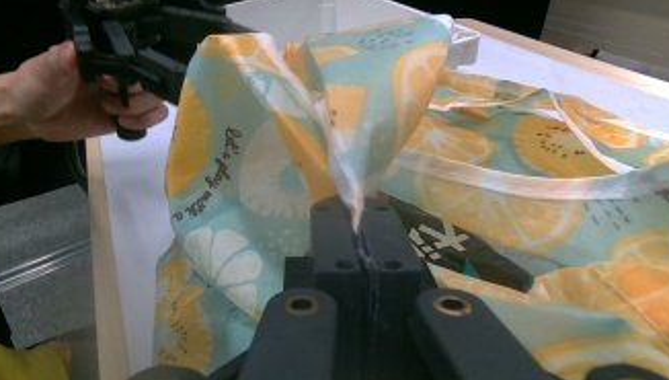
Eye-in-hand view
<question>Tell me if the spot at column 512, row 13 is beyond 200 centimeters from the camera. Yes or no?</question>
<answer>no</answer>
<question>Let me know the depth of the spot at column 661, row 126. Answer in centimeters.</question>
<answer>40.0 centimeters</answer>
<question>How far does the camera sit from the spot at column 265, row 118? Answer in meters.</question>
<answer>0.124 meters</answer>
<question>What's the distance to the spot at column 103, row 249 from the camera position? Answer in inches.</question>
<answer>13.3 inches</answer>
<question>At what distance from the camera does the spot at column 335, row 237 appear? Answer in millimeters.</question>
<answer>88 millimeters</answer>
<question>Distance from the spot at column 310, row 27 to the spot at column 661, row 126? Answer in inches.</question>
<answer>16.6 inches</answer>
